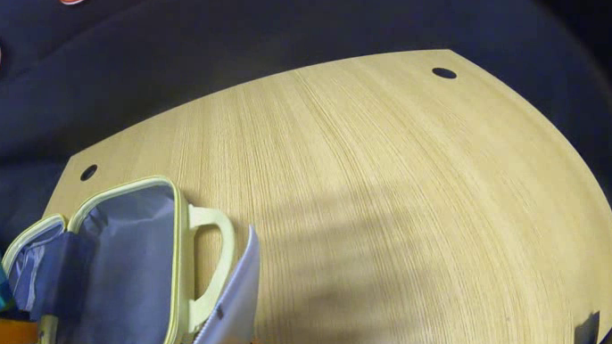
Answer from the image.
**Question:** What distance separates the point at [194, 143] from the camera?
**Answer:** Approx. 52 cm.

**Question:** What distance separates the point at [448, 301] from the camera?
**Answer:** Approx. 25 cm.

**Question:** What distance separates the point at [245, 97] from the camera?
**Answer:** Approx. 60 cm.

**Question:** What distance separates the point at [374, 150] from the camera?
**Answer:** Approx. 42 cm.

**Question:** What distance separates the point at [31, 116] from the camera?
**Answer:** Approx. 45 cm.

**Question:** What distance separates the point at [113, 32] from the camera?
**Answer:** Approx. 41 cm.

